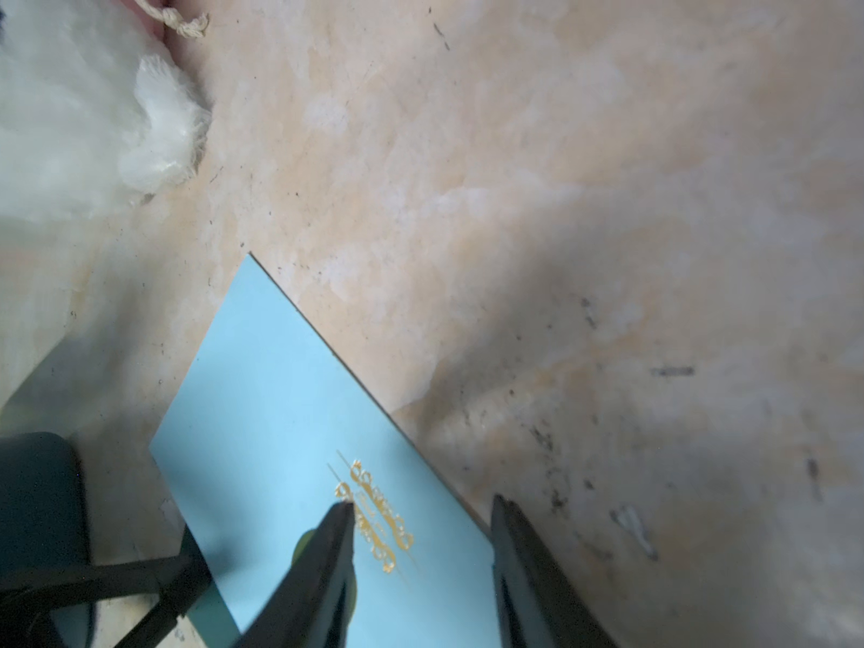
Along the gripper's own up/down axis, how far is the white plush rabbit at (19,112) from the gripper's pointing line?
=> 9 centimeters up.
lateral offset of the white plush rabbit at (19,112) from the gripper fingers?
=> For the white plush rabbit at (19,112): 16 centimeters to the left.
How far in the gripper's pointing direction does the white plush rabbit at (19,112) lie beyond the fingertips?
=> Looks like 10 centimeters.
